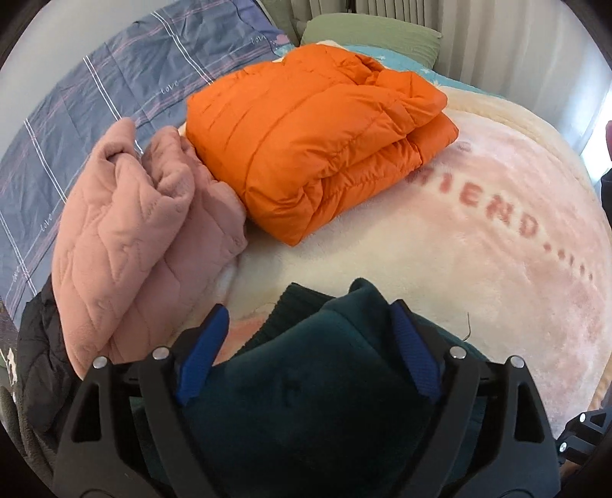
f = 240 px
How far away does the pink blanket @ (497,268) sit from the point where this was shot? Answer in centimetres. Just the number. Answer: 14.8
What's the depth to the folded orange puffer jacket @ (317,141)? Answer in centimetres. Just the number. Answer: 14.4
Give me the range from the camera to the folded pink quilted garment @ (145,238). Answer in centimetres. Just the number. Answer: 12.0
